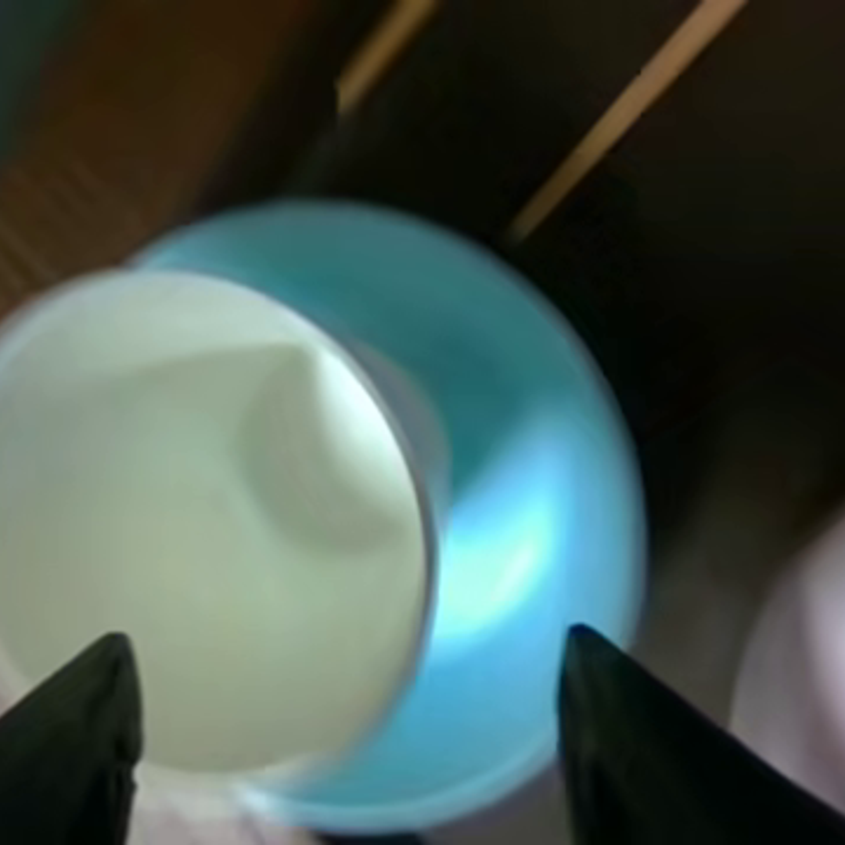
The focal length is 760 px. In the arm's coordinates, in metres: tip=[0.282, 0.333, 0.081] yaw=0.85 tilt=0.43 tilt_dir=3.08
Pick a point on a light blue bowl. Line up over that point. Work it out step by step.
Light blue bowl: at (404, 289)
Where the gripper would land: (430, 541)
Error right in the picture ≈ -0.002 m
Error up in the picture ≈ 0.054 m
Picture right, in the arm's axes = (cos(yaw), sin(yaw)) = (cos(0.85), sin(0.85)) = (0.660, 0.751)
Picture up, in the arm's axes = (-sin(yaw), cos(yaw)) = (-0.751, 0.660)
Move = error right × picture right + error up × picture up = -0.002 × (0.660, 0.751) + 0.054 × (-0.751, 0.660) = (-0.042, 0.034) m
New position = tip + move = (0.282, 0.333) + (-0.042, 0.034) = (0.240, 0.367) m
Length of the move = √((-0.042)² + 0.034²) = 0.054 m
Lined up before moving (within 0.02 m)? 0.054 ≥ 0.02, so no
